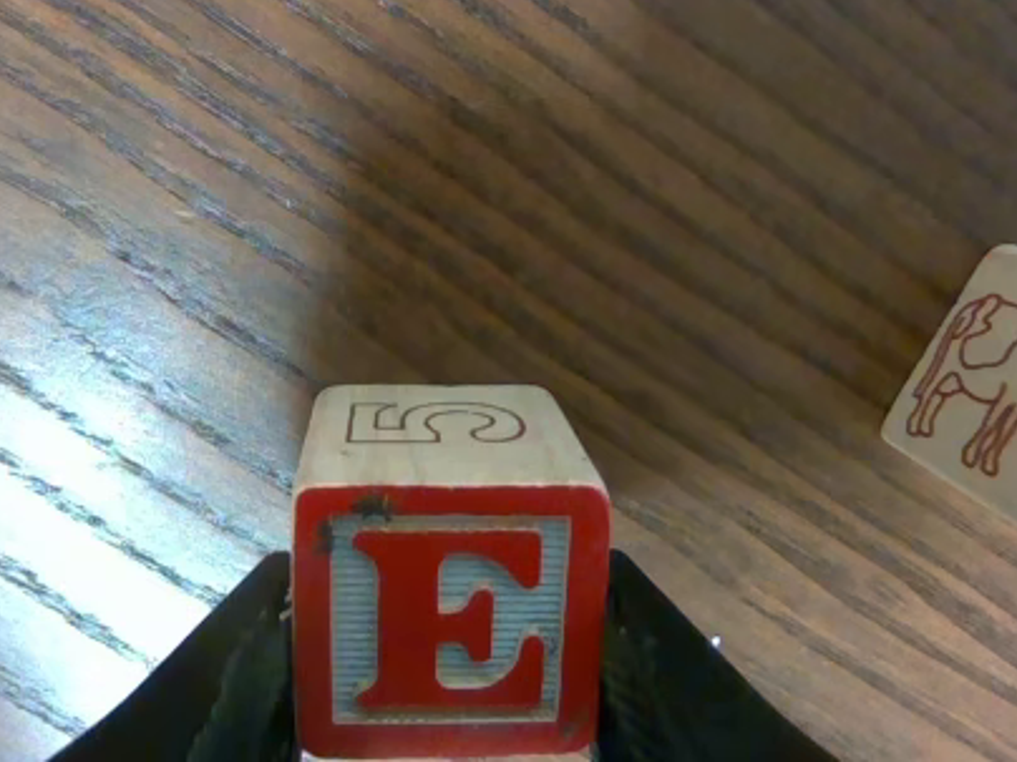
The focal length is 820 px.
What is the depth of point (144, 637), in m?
0.111
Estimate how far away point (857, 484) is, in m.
0.111
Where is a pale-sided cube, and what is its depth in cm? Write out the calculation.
Pixel: (446, 486)
Edge pixels: (293, 570), (605, 570)
Size in the image = 605 - 293 = 312 px
Physical size: about 3.0 cm
Depth = focal length * physical size / size in the image = 820 * 3.0 / 312 = 7.9 cm
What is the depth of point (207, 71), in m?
0.096
